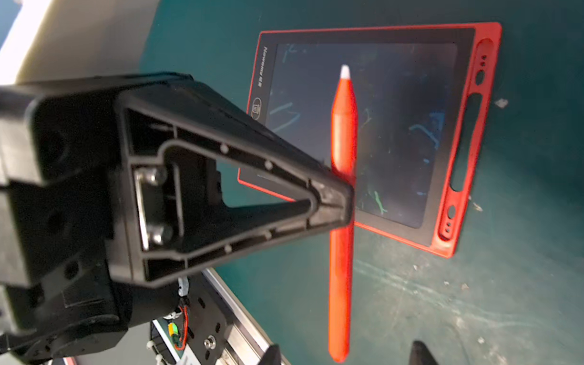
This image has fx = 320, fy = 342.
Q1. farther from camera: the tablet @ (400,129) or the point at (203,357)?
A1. It's the point at (203,357).

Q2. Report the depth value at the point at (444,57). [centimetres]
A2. 20.8 centimetres from the camera.

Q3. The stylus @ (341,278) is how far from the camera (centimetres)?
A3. 13.2 centimetres.

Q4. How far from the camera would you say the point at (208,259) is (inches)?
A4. It's about 4.9 inches away.

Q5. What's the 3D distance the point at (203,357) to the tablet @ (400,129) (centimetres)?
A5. 30.4 centimetres or so.

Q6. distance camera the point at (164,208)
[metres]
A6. 0.122 metres.

